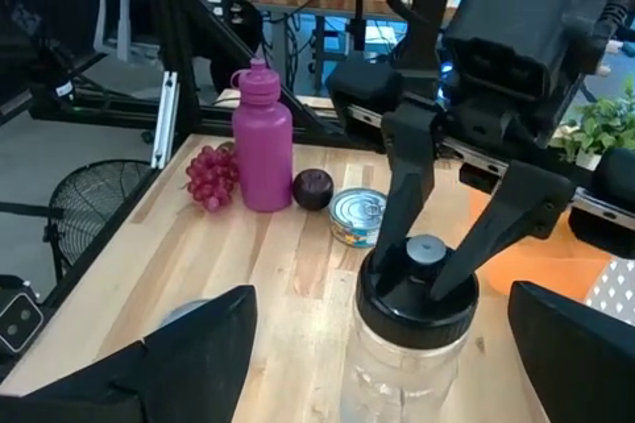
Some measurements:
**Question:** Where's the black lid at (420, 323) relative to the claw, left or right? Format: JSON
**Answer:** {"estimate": "right"}

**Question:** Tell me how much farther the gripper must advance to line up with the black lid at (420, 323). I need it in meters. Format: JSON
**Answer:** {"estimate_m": 0.088}

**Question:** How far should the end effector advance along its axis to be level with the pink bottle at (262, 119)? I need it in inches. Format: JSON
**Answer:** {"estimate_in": 16.7}

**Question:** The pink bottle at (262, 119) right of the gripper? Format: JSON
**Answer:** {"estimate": false}

